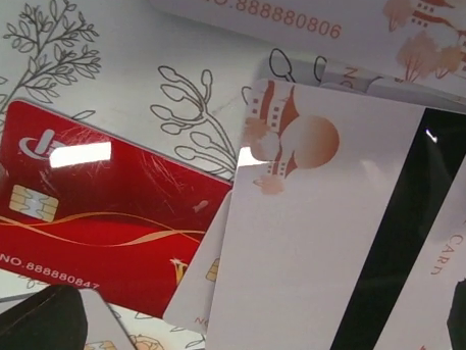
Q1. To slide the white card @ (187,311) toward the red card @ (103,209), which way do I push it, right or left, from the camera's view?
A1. Left

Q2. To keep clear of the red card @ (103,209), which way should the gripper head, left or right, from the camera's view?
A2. Right

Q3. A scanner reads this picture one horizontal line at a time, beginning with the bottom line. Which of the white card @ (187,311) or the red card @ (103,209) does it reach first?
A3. The white card

